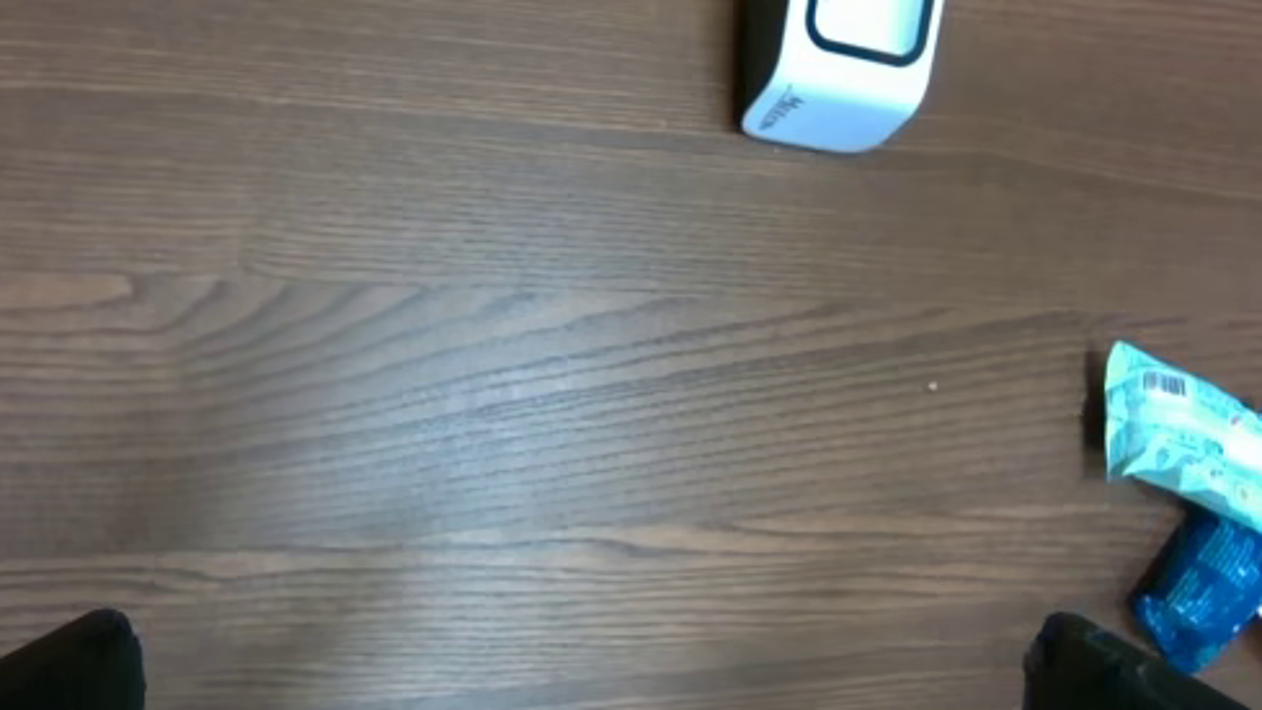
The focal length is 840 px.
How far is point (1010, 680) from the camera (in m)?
0.090
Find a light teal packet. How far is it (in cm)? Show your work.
Position in the image: (1191, 440)
Edges: (1176, 491), (1213, 386)
Span in pixels = √((1213 - 1176)² + (491 - 386)²) = 111 px
Actual span ≈ 6.7 cm
Depth = focal length · actual span / span in pixels = 840 · 6.7 / 111 = 50.7 cm
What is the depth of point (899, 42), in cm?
43.5
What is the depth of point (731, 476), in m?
0.444
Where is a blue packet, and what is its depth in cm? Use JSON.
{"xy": [1229, 564], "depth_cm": 49.9}
